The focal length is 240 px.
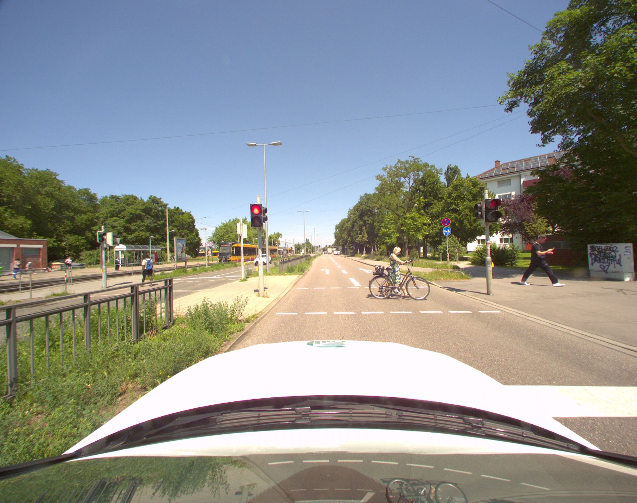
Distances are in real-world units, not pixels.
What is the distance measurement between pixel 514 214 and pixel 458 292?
2950 centimetres

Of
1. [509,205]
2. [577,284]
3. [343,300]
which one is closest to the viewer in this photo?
[343,300]

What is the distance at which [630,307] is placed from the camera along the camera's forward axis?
545 cm

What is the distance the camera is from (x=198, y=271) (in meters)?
21.0

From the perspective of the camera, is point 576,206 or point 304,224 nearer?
point 576,206

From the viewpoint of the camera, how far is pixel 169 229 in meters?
55.7

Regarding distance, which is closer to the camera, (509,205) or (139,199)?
(509,205)

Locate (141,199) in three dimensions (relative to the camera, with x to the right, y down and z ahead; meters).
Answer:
(-42.86, -11.73, 56.31)

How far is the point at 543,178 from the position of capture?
42.4ft

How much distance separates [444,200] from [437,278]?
78.9 feet

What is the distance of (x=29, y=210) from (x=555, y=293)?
82.3 metres

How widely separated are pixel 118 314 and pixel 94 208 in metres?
87.1

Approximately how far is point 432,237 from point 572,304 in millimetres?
27702

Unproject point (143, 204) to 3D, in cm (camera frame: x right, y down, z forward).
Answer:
(-3896, -981, 5179)

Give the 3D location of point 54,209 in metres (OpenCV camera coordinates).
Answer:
(-64.34, -9.61, 57.20)

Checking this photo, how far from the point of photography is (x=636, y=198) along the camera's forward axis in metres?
10.2

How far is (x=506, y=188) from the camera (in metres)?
43.7

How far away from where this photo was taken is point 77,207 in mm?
62136

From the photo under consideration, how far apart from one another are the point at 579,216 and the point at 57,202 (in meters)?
89.5

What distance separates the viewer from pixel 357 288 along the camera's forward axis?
32.1ft

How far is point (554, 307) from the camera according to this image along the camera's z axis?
5.80 meters

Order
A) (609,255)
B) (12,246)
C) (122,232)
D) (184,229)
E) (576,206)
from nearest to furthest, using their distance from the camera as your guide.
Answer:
(609,255)
(576,206)
(12,246)
(122,232)
(184,229)

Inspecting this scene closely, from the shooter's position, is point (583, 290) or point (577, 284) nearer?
point (583, 290)
